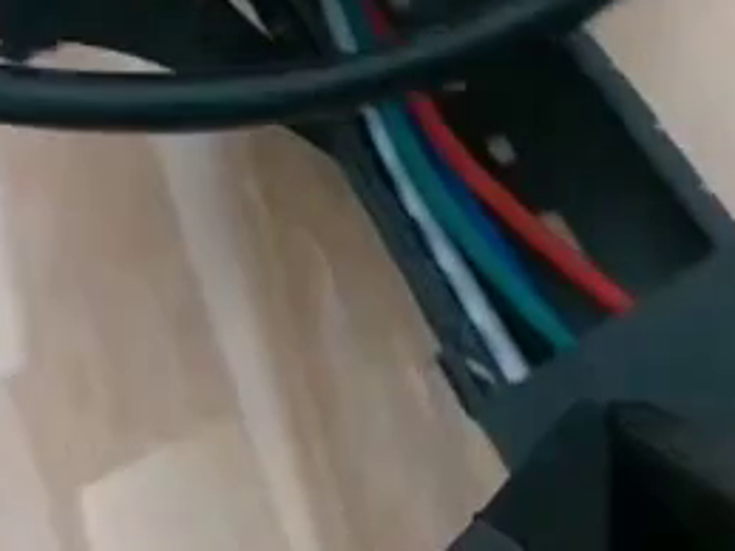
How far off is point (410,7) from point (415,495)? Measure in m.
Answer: The distance is about 0.101 m.
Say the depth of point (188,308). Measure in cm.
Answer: Looks like 22.6 cm.
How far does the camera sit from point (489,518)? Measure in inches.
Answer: 2.9 in.
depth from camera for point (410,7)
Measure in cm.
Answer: About 19.1 cm from the camera.
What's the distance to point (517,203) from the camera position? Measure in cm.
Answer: The camera is 16.7 cm from point (517,203).
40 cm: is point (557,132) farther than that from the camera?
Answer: no
